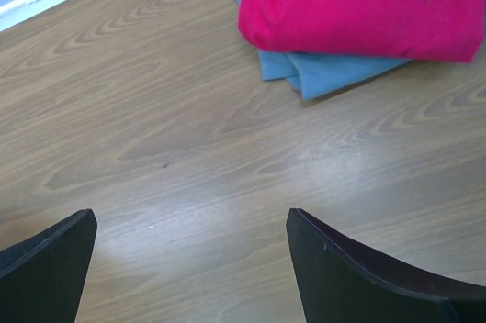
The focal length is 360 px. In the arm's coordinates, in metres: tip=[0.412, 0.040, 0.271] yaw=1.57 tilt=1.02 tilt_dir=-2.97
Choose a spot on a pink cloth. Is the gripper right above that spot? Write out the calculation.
Pink cloth: at (389, 3)
Spot straight below the gripper: (261, 215)
Offset right in the picture ≈ 0.123 m
Offset up in the picture ≈ 0.177 m
Picture right, in the arm's axes = (cos(yaw), sin(yaw)) = (cos(1.57), sin(1.57)) = (0.001, 1.000)
Picture up, in the arm's axes = (-sin(yaw), cos(yaw)) = (-1.000, 0.001)
Move = offset right × picture right + offset up × picture up = 0.123 × (0.001, 1.000) + 0.177 × (-1.000, 0.001) = (-0.177, 0.123) m
Target = tip + move = (0.412, 0.040) + (-0.177, 0.123) = (0.235, 0.163) m
Distance to move = √((-0.177)² + 0.123²) = 0.216 m
Lined up (within 0.02 m)? 0.216 ≥ 0.02, so no
